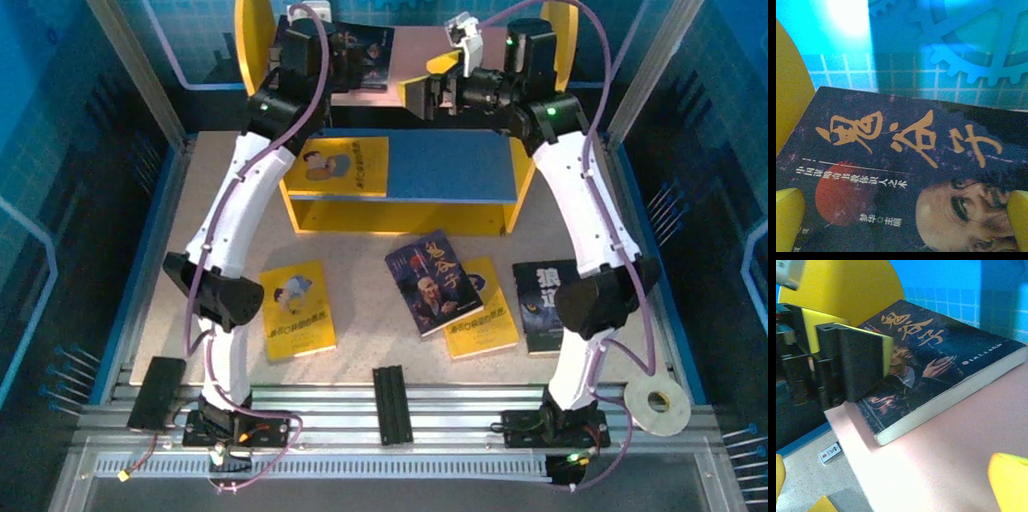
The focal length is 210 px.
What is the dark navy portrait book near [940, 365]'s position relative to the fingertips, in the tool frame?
0.048 metres right, 0.011 metres up, 0.101 metres forward
